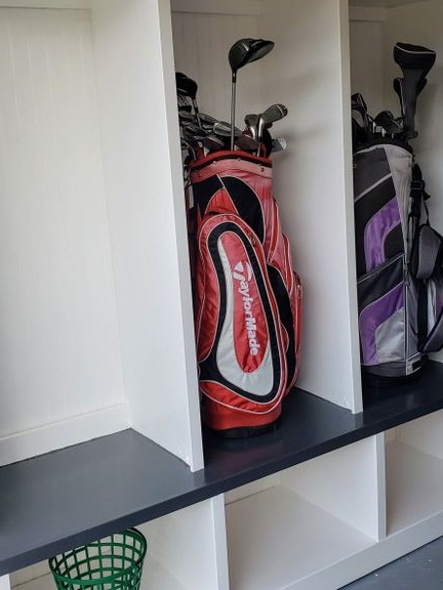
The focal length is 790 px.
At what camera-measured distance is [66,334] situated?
2070 millimetres

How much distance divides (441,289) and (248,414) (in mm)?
726

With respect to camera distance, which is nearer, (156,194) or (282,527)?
(156,194)

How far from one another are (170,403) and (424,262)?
2.79ft

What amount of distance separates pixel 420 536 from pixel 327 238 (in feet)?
2.86

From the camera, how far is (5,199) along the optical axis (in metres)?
1.93

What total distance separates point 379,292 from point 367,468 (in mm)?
484

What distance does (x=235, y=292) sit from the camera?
1921 mm

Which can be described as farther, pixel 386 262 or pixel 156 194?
pixel 386 262

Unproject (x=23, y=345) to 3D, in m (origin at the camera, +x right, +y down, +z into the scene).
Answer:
(-0.50, 0.13, 2.01)

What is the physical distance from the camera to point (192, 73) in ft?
7.23

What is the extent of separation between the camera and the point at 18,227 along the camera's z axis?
77.3 inches

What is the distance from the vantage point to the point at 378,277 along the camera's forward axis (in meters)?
2.21

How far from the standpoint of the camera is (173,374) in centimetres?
187

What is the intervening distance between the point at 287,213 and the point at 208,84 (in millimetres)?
429

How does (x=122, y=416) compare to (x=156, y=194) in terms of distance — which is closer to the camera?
(x=156, y=194)

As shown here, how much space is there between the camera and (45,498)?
178cm

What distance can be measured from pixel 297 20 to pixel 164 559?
147 centimetres

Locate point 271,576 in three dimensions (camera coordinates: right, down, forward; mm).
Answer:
(125, 701, 2005)

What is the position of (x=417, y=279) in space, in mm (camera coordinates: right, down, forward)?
(565, -46, 2264)

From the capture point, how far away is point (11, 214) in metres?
1.95
